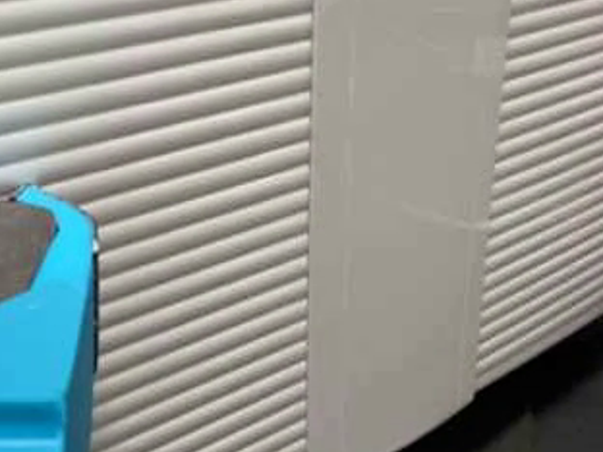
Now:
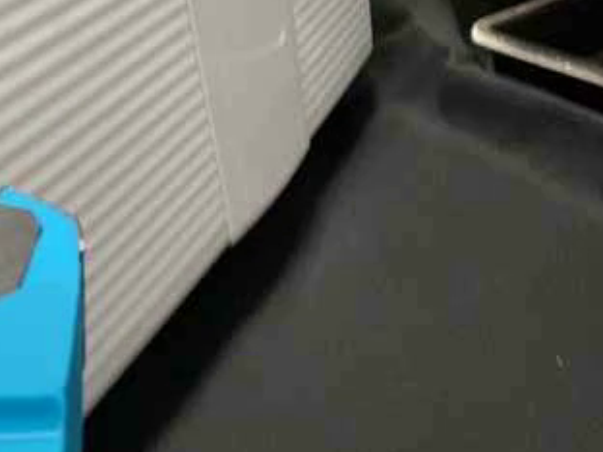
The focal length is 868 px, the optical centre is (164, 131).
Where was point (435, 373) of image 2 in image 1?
out of view
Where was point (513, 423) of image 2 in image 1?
out of view
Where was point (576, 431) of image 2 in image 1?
out of view
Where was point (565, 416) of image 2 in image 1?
out of view
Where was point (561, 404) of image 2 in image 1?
out of view
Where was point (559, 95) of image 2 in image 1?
out of view
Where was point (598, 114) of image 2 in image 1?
out of view
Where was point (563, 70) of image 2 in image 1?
out of view
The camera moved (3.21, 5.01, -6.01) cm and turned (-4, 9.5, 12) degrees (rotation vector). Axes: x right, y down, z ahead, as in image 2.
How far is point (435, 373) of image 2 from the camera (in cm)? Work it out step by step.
Match in image 1: out of view, so can't triangulate
Depth by eye ≈ 29.7 cm
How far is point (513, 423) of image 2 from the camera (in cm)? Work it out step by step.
Match in image 1: out of view, so can't triangulate
Depth by eye ≈ 27.3 cm
